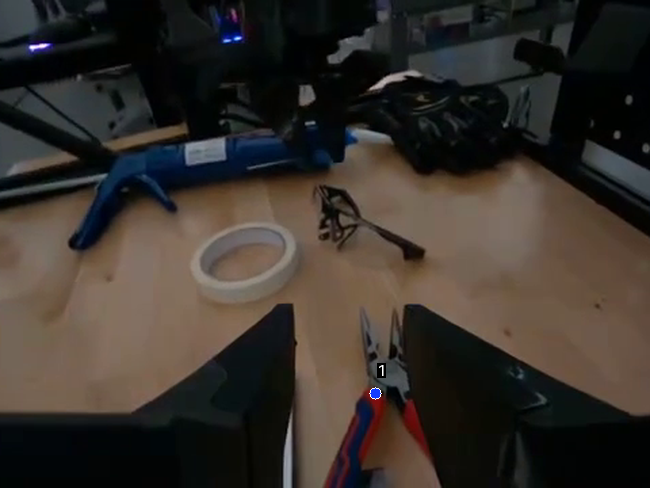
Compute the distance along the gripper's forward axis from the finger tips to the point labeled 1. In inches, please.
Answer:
4.6 inches
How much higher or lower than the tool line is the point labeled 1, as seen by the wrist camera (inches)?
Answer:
down by 4.7 inches
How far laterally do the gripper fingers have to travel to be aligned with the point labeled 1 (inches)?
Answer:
right by 1.2 inches
